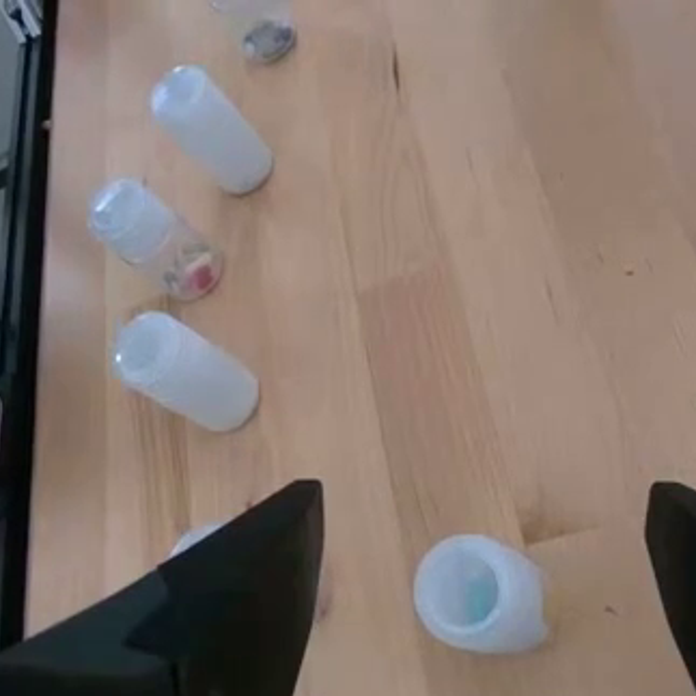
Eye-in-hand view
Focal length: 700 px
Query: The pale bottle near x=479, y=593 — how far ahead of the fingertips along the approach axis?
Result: 7.1 cm
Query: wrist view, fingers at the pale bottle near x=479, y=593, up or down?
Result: down
